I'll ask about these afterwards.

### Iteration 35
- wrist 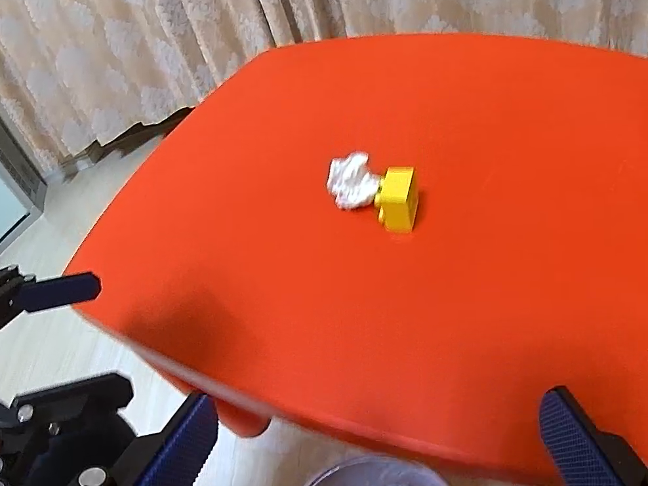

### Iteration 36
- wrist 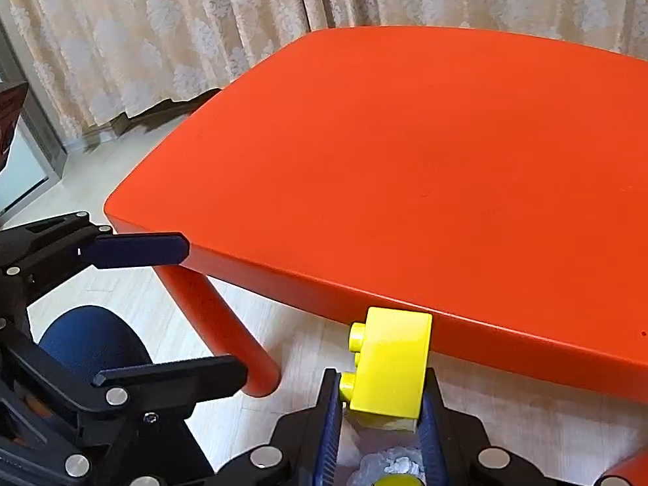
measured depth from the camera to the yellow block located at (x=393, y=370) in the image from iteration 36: 4.4 inches
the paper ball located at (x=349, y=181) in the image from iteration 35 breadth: 1.6 inches
